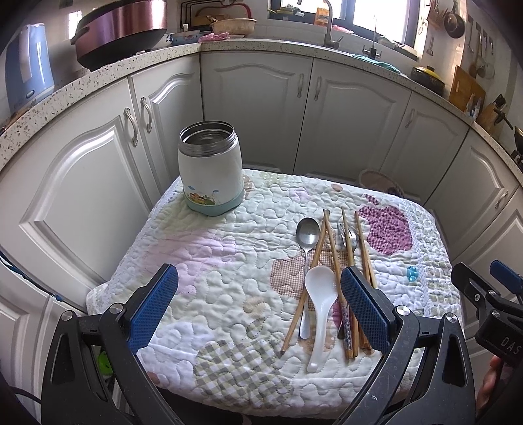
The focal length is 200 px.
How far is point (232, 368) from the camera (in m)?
0.179
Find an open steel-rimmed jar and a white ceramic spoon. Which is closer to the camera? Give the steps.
Open steel-rimmed jar: pixel (211, 168), depth ≈ 26.4 cm
White ceramic spoon: pixel (320, 299), depth ≈ 23.8 cm
Compare the depths: 23.8 < 26.4
Closer: white ceramic spoon
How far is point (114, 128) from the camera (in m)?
0.341
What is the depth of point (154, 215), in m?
0.320
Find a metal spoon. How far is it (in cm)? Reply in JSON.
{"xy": [307, 234], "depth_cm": 30.5}
